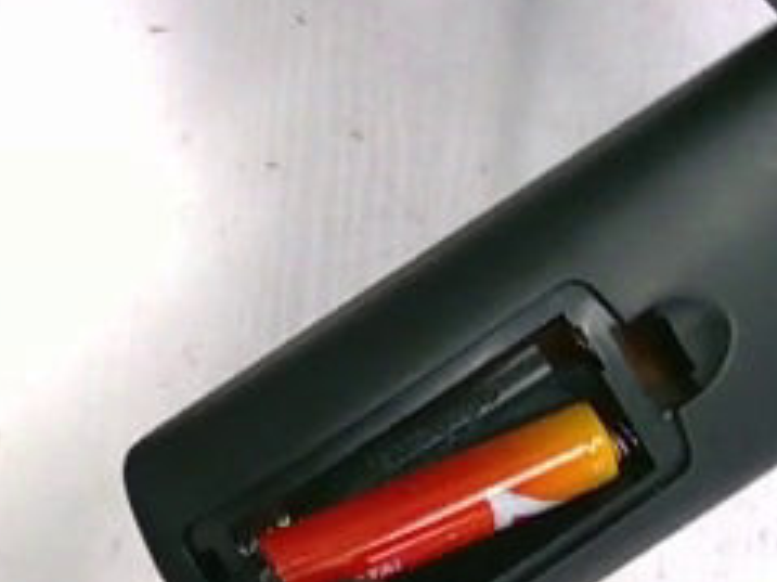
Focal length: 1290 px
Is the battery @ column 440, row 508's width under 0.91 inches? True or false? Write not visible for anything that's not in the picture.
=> True.
